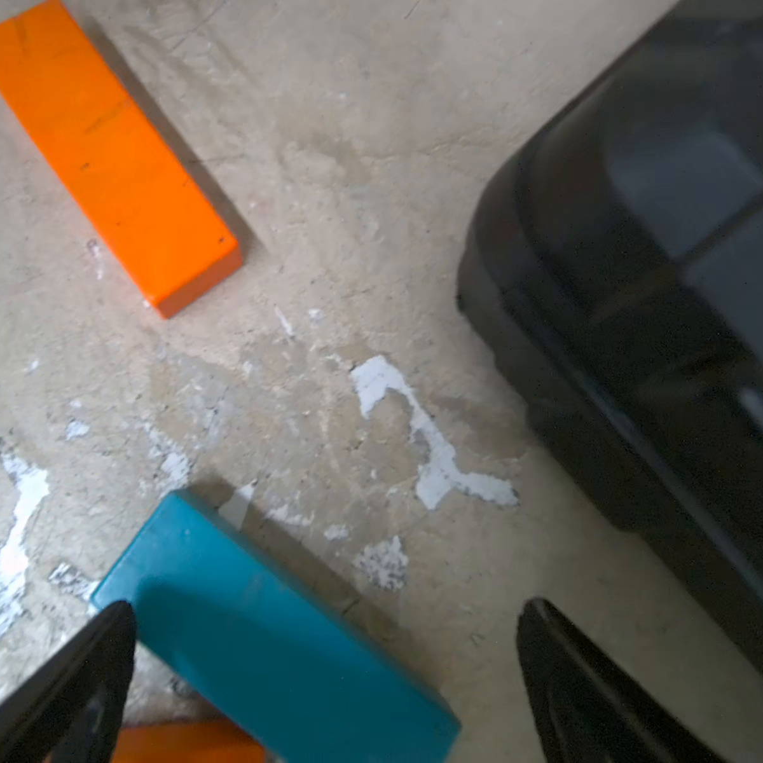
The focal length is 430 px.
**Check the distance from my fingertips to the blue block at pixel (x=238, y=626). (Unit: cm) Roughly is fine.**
2 cm

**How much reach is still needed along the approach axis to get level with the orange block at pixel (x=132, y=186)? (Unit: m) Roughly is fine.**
0.06 m

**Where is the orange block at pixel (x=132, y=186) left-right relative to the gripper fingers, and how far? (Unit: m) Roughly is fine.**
Left by 0.05 m

